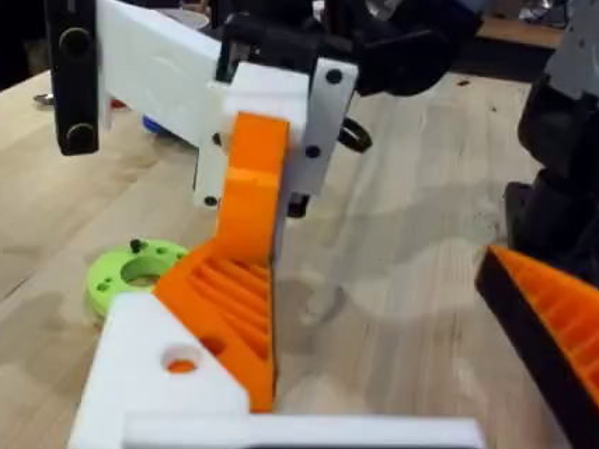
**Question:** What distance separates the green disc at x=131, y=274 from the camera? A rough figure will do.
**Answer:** approx. 0.40 metres

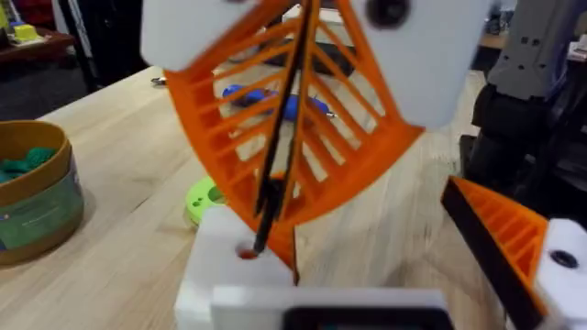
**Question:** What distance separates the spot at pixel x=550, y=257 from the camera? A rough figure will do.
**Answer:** approx. 0.14 metres

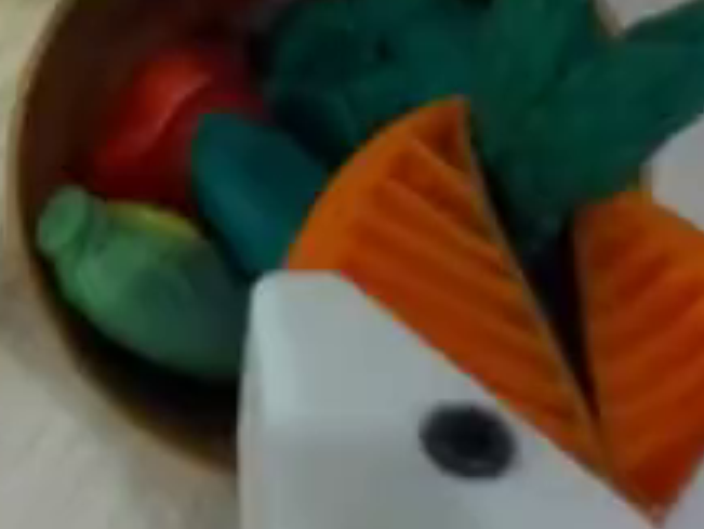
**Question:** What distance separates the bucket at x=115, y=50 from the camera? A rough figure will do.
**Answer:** approx. 0.29 metres

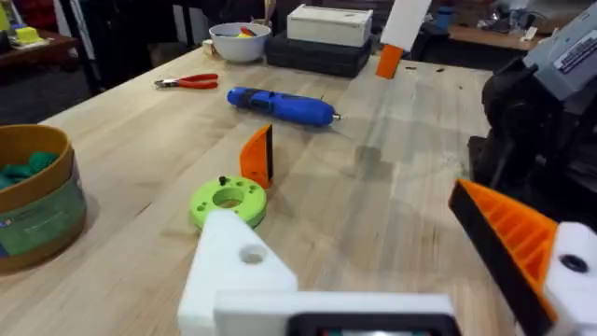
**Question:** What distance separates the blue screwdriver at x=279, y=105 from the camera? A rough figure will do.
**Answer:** approx. 0.59 metres

